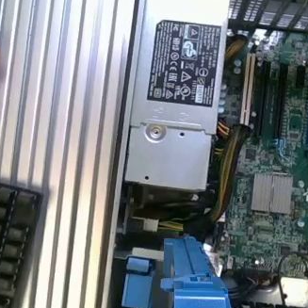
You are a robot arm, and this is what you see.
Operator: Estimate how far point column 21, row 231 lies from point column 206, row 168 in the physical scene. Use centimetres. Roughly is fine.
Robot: About 24cm
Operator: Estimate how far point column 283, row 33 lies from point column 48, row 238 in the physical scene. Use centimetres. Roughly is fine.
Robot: About 37cm
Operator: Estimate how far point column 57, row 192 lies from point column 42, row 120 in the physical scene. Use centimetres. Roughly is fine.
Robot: About 9cm
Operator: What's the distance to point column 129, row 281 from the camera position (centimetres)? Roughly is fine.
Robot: About 28cm
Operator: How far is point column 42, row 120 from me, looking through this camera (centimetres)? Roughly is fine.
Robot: About 46cm
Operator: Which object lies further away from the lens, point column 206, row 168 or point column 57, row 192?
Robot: Point column 57, row 192
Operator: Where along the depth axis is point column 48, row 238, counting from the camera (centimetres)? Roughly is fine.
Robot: About 44cm
